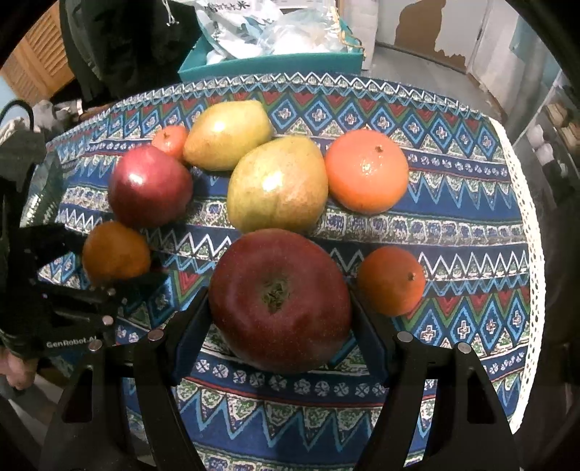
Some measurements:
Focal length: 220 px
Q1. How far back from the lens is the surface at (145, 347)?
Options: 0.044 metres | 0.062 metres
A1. 0.062 metres

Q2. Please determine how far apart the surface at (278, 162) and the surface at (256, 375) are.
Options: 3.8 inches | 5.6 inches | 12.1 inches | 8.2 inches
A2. 5.6 inches

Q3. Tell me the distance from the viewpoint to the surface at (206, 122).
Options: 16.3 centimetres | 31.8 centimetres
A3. 16.3 centimetres

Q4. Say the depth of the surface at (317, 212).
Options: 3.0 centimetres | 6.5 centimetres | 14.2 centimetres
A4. 14.2 centimetres

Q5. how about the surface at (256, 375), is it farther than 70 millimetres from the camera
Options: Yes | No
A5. Yes

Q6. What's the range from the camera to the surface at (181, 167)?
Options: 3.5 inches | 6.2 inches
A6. 6.2 inches

